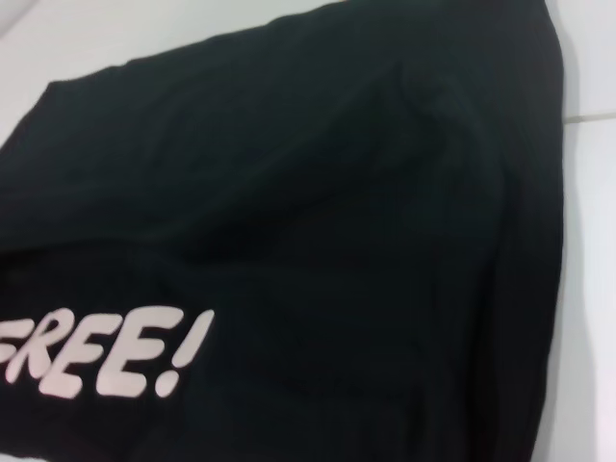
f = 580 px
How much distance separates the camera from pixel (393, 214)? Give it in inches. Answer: Approximately 12.8 inches
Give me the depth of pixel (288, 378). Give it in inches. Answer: Approximately 11.1 inches
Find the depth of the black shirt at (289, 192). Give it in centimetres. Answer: Approximately 36.5 centimetres
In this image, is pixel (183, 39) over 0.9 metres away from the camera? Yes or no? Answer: No
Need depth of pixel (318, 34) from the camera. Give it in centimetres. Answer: Approximately 50.0 centimetres
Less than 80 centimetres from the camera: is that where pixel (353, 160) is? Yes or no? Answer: Yes
